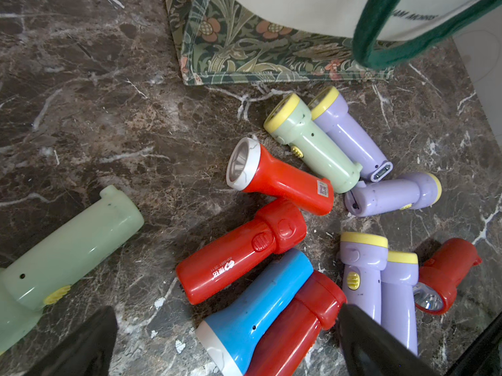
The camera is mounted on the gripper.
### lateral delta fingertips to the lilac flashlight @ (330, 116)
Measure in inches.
For the lilac flashlight @ (330, 116): 4.6 inches right.

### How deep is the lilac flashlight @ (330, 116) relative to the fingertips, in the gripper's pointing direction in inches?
7.8 inches from the fingertips.

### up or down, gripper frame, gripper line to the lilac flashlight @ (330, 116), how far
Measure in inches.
Target offset 1.8 inches up.

